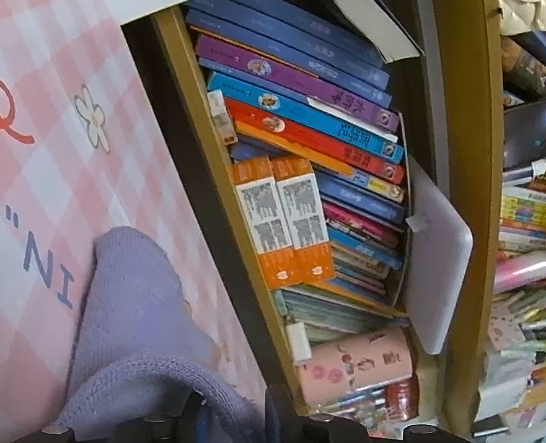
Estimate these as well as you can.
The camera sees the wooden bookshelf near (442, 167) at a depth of 23.3 in.
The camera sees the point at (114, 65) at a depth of 11.6 in.
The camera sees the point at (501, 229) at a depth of 24.3 in.
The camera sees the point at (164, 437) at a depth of 3.4 in.
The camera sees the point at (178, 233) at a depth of 14.0 in.
